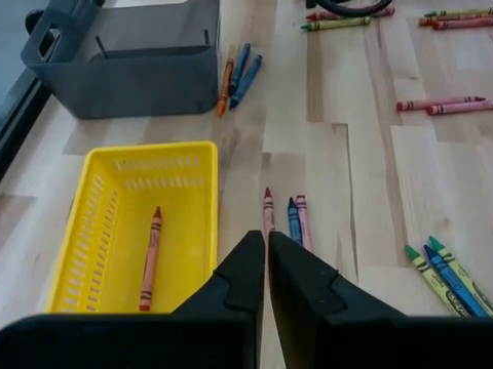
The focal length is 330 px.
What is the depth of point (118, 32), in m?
0.433
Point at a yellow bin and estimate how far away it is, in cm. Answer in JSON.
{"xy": [138, 178], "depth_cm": 30.9}
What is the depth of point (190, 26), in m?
0.427
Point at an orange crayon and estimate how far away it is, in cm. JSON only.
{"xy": [156, 223], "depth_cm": 29.8}
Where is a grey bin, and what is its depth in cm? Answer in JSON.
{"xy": [143, 75], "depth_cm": 32.7}
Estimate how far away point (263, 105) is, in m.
0.378
